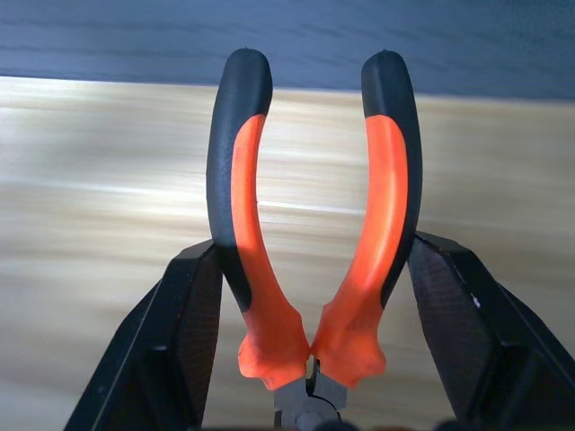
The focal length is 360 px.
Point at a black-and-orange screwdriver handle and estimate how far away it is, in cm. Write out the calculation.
Pixel: (274, 349)
Endpoints: (228, 60), (273, 389)
Span in the image = sqrt((273 - 228)^2 + (389 - 60)^2) = 332 px
Real span: about 8.6 cm
Distance = focal length * real span / span in the image = 360 * 8.6 / 332 = 9.3 cm
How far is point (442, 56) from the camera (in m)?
0.230
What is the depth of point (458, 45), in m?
0.221
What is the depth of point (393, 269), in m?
0.088
